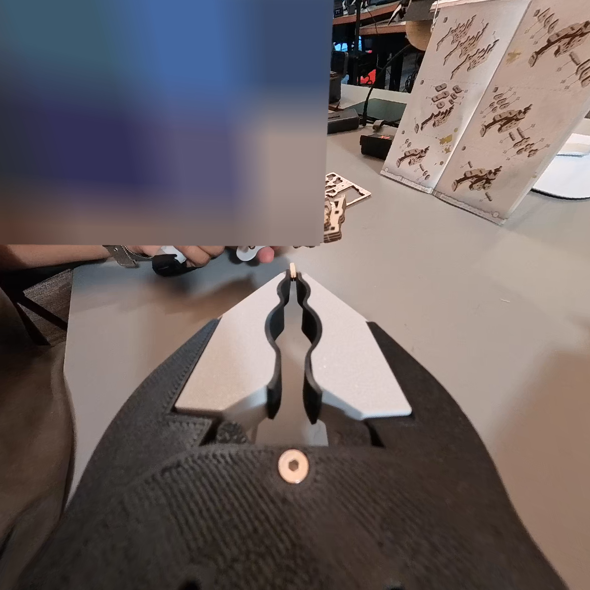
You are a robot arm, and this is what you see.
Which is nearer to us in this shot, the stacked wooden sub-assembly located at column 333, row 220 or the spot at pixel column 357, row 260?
the stacked wooden sub-assembly located at column 333, row 220
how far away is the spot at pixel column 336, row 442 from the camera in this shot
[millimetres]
61 millimetres
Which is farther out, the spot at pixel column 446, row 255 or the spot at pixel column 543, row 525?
the spot at pixel column 446, row 255
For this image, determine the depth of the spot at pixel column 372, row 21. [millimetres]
1714 millimetres
